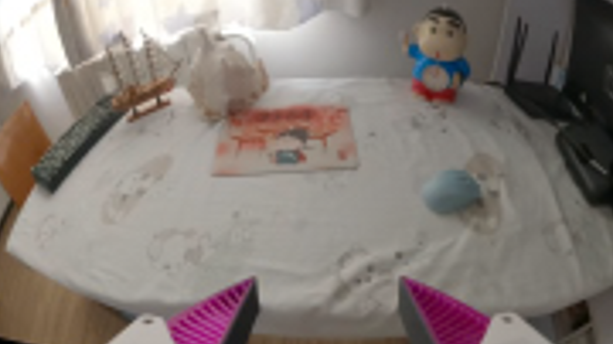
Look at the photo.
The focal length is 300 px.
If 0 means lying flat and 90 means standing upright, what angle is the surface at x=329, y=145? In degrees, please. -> 0
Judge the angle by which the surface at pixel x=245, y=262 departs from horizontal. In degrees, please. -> 0
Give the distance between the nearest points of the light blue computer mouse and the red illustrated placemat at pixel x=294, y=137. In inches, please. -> 5
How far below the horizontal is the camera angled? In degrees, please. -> 45
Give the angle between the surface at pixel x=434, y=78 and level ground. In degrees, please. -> 89
